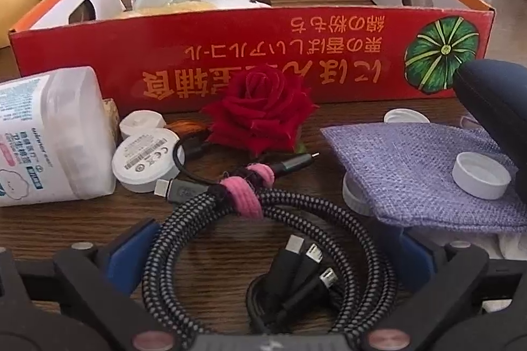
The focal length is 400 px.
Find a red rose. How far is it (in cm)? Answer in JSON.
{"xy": [264, 105], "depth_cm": 20.5}
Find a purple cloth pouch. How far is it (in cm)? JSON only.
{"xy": [402, 166], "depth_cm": 17.8}
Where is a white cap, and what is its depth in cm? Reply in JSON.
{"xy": [476, 173], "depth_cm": 16.6}
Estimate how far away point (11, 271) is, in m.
0.07
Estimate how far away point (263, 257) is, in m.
0.17
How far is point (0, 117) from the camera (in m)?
0.15
